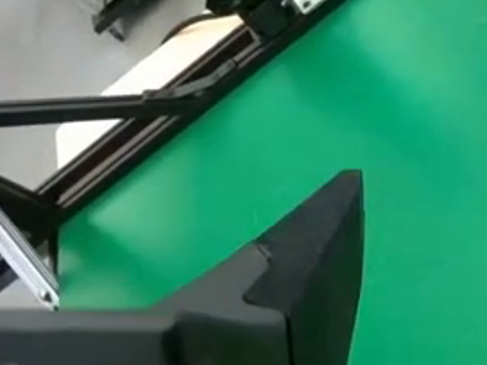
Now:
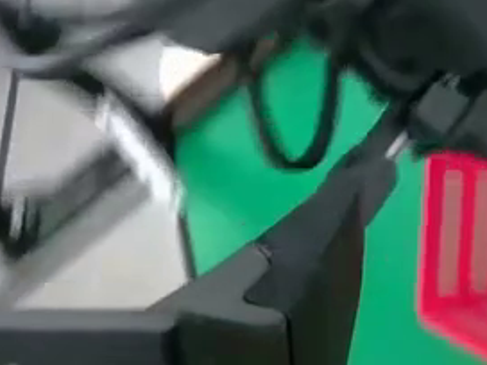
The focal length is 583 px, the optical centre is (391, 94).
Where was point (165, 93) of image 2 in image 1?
[58, 166]
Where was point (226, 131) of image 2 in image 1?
[111, 214]
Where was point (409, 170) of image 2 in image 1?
hidden
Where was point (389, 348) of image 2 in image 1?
out of view
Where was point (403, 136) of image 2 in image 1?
out of view
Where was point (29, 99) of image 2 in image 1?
out of view
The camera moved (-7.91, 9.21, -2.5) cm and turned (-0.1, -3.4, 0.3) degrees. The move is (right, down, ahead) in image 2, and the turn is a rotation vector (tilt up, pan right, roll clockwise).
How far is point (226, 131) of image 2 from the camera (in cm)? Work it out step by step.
Match in image 1: (111, 214)
Lens distortion: small
Corrected for the turn = (111, 214) rotated by (0.1, 3.4, -0.3) degrees = (153, 211)
Shift in y = 211 − 131 = 80 px
Pixels from centre = 211 − 94 = 117 px
Depth = (focal length × move down − pixels from centre × move ahead) / shift = (583 × 9.21 − 117 × (-2.5)) / 80 = (5369.43 − (-292.5)) / 80 = 5661.93 / 80 = 70.8 cm
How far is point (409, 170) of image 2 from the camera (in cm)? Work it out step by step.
Match in image 1: hidden, so can't triangulate
Depth by eye ≈ 53.2 cm
